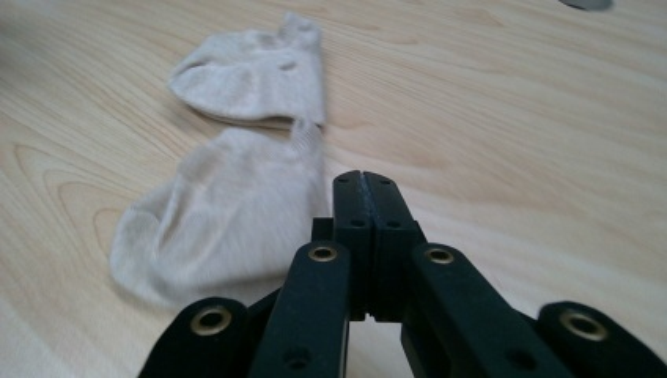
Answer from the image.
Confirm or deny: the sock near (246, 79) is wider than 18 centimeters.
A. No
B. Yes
A. No
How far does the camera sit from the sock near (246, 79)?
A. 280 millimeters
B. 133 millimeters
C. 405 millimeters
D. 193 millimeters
D. 193 millimeters
